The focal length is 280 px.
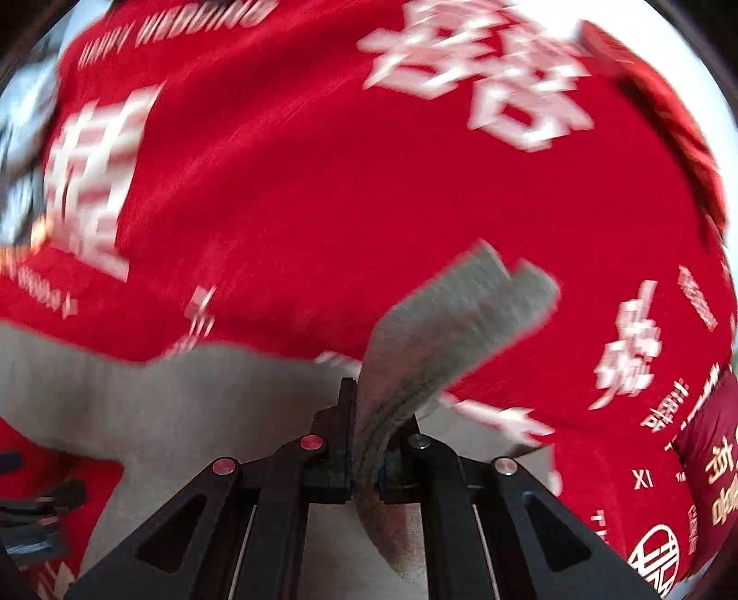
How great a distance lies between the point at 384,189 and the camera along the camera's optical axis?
0.813 ft

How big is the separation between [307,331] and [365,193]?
15.6 centimetres

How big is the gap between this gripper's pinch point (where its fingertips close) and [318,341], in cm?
19.3

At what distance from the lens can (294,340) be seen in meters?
0.318

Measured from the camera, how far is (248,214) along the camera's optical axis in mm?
259

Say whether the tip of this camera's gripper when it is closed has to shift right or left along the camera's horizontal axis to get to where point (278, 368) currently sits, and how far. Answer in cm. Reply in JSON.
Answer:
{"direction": "left", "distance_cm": 9.0}

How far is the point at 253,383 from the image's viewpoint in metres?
0.266

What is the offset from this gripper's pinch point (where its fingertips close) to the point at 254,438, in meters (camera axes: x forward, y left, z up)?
(0.089, 0.094, -0.072)

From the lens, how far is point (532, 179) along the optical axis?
243 mm

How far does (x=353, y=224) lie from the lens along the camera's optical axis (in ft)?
0.840

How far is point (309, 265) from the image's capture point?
26.7cm

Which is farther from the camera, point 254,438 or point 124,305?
point 124,305

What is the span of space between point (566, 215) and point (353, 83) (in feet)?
0.904

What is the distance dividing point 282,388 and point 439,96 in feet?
1.111

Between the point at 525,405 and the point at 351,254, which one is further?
the point at 525,405

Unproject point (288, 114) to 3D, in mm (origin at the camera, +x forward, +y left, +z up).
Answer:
(231, 74, 202)

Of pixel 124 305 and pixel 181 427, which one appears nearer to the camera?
pixel 181 427

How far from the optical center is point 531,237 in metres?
0.258

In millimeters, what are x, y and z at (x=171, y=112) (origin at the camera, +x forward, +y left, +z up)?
(216, 226, 238)

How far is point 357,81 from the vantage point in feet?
0.719

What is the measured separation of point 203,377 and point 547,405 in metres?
0.445

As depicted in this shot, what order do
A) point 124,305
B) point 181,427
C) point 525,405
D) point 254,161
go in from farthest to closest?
point 525,405, point 124,305, point 254,161, point 181,427

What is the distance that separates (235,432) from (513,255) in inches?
12.39

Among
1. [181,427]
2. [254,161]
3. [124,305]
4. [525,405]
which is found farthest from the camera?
[525,405]

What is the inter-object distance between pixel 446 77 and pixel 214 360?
1.254 ft

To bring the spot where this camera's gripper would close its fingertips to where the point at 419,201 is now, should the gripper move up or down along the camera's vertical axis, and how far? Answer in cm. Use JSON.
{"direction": "up", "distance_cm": 14.2}

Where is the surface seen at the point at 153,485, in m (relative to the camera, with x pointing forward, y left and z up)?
(0.142, 0.158, -0.130)
